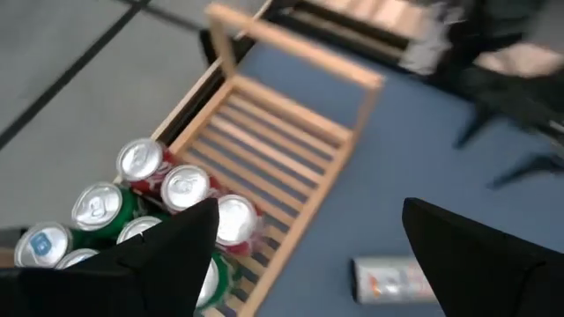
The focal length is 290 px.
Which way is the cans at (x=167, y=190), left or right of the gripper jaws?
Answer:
My answer: left.
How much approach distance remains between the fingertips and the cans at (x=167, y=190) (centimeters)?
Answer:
Approximately 19.5cm.
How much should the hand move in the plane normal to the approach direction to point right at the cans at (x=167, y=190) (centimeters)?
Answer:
Move 14.3cm to the left and 8.6cm down.
